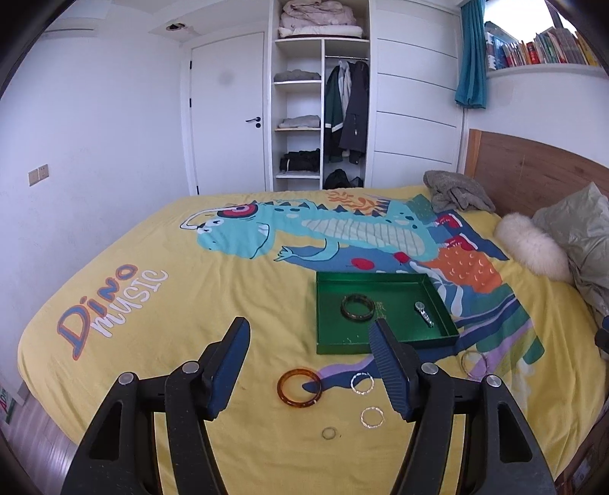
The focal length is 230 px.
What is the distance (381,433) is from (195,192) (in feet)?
9.059

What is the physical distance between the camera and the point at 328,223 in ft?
2.916

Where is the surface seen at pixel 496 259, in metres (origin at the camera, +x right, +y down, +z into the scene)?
(0.559, -0.001, 0.539)

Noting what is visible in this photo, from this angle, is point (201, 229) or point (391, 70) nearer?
point (201, 229)

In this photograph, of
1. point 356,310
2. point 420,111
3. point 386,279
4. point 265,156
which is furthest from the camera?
point 265,156

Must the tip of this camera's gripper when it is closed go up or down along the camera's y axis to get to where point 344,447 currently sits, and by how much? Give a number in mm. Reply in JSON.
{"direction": "down", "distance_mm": 244}

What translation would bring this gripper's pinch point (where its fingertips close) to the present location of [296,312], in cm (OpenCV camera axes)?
(-2.9, 8.0, 37.1)

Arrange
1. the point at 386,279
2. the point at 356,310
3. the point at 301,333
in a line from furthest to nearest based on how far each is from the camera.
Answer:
the point at 386,279 > the point at 356,310 > the point at 301,333

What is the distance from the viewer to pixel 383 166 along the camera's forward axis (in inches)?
60.97

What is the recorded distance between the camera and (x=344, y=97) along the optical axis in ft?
4.589

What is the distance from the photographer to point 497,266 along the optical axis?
518mm

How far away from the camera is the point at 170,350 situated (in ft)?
1.265

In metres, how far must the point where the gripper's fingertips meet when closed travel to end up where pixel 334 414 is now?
0.283

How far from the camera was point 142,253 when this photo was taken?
0.705 meters

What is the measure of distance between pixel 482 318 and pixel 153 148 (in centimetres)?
253.1

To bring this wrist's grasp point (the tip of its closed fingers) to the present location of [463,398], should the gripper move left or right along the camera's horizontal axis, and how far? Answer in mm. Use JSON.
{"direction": "right", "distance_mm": 55}

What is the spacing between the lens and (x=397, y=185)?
160.0 cm

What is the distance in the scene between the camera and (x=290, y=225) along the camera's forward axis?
873 mm

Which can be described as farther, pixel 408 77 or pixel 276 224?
pixel 408 77

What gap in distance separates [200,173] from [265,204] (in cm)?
172.3

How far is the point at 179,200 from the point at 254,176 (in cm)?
110.2

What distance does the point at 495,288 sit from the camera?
0.479m

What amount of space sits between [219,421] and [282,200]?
1.027m

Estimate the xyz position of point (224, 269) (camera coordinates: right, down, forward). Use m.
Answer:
(-0.236, 0.028, 0.621)

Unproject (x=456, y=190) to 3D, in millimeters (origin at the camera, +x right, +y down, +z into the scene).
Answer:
(628, -293, 832)

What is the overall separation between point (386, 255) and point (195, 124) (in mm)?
2413

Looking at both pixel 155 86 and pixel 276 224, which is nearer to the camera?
pixel 276 224
